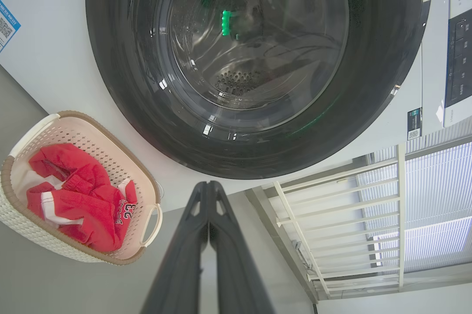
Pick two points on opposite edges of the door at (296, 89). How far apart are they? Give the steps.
Actual size ≈ 45.0 cm
Edge pixels: (108, 89), (399, 89)
Size in pixels = 399 − 108 = 291 px
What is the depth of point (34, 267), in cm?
36.3
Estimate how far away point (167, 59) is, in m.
0.370
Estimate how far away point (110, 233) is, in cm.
39.8
